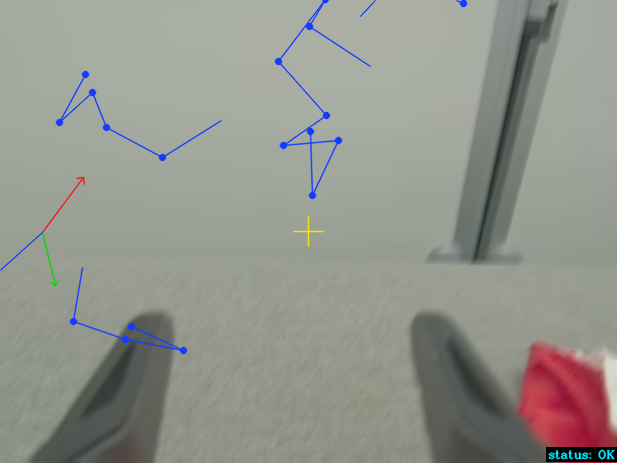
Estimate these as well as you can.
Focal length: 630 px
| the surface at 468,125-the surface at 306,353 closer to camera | surface at 306,353 |
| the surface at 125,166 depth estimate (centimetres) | 66.9 |
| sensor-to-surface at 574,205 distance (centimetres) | 70.6 |
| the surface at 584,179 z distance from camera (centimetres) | 69.3 |
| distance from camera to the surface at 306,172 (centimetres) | 67.7 |
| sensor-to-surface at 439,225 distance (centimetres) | 70.9 |
